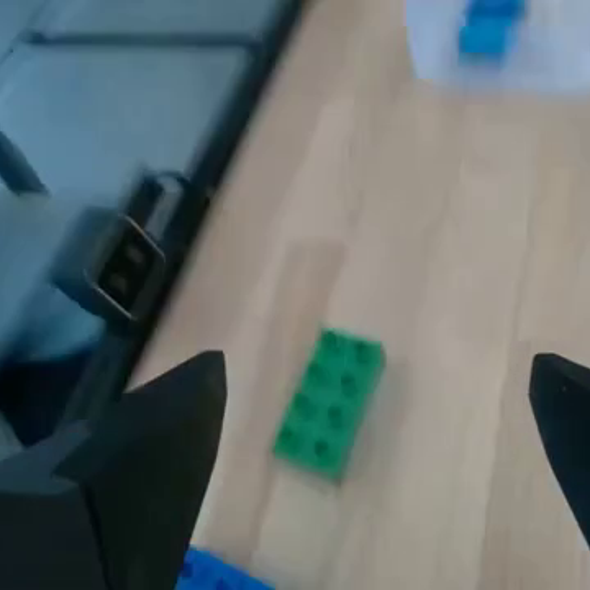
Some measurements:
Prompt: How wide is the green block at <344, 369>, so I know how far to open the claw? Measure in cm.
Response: 3.2

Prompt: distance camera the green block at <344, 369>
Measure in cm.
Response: 23.9

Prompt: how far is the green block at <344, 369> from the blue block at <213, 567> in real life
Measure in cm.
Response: 9.7

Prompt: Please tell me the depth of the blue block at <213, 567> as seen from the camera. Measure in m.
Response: 0.208

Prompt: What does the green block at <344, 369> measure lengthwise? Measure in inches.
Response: 2.5

